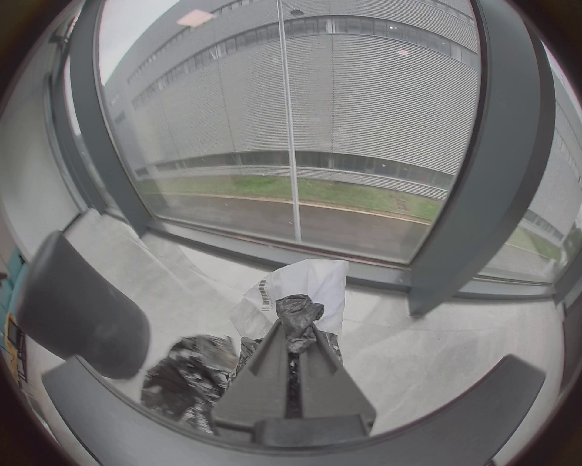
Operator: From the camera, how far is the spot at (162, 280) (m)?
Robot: About 0.534 m.
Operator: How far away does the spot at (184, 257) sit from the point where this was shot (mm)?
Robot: About 624 mm.
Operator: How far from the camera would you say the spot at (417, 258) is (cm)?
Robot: About 41.8 cm.
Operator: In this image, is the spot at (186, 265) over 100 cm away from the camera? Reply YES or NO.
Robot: NO.
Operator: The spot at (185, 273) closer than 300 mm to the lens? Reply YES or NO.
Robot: NO.
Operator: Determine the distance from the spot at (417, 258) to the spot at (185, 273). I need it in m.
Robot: About 0.855 m.
